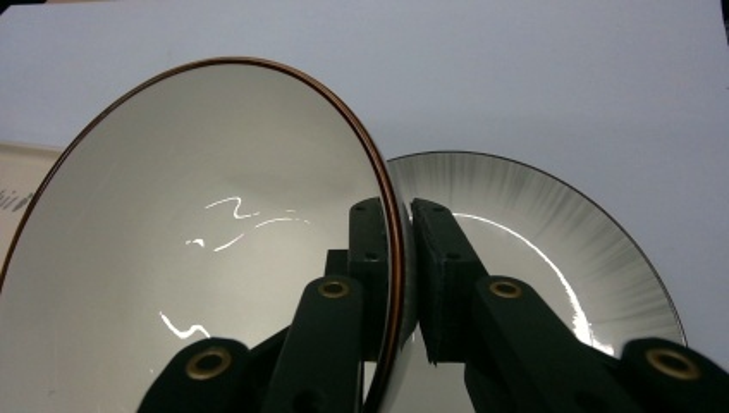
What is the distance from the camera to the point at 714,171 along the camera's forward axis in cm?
19.1

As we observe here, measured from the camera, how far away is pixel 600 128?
0.22 m

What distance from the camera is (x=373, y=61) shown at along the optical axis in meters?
0.29

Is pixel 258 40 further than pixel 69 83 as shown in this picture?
No

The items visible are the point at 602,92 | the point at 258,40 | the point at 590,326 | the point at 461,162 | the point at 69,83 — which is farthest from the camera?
the point at 69,83

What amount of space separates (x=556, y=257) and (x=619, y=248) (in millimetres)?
27

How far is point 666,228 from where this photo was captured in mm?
184

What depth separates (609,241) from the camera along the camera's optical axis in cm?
16.8

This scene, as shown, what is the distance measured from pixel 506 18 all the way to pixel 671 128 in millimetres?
139

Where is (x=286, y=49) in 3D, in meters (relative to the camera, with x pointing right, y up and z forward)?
(-0.068, 0.137, 0.326)

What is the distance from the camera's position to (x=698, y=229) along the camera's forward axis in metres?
0.18

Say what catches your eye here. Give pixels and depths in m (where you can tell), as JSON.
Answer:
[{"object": "plate", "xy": [551, 250], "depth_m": 0.185}, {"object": "white table", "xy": [551, 78], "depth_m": 0.243}, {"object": "bowl", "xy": [207, 240]}]

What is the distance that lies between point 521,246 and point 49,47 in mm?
559

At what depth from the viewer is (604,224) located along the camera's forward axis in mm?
169

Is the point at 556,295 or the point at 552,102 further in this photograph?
the point at 552,102

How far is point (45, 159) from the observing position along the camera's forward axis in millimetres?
324

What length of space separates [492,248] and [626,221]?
0.227 ft

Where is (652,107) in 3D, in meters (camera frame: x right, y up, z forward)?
(0.168, 0.058, 0.216)
